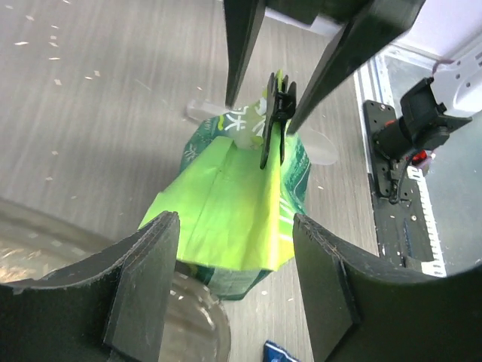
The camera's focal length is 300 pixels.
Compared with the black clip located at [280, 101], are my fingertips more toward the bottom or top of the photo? Bottom
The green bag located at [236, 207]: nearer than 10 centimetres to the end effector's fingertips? Yep
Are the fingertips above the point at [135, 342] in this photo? Yep
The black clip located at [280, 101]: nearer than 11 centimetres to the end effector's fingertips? Nope
